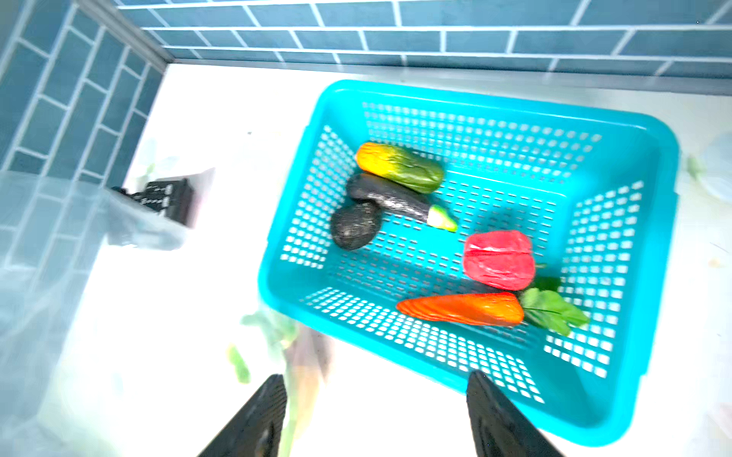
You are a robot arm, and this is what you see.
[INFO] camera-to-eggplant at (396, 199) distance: 33.9 centimeters.
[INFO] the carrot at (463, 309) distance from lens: 30.2 centimeters.
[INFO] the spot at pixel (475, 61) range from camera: 39.2 centimeters.
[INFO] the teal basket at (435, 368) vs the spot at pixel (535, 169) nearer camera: The teal basket at (435, 368).
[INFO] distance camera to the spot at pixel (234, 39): 48.7 centimeters.
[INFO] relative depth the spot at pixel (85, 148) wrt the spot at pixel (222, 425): 12.6 centimeters.
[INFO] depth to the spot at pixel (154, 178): 51.0 centimeters.
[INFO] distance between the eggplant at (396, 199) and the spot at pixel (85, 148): 63.1 centimeters.
